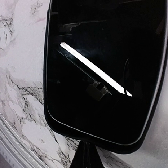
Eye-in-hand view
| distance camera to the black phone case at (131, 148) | 2.8 inches |
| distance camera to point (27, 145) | 5.3 inches |
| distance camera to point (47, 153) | 4.7 inches |
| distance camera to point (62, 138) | 4.2 inches |
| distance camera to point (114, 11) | 2.4 inches |
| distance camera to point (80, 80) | 3.0 inches |
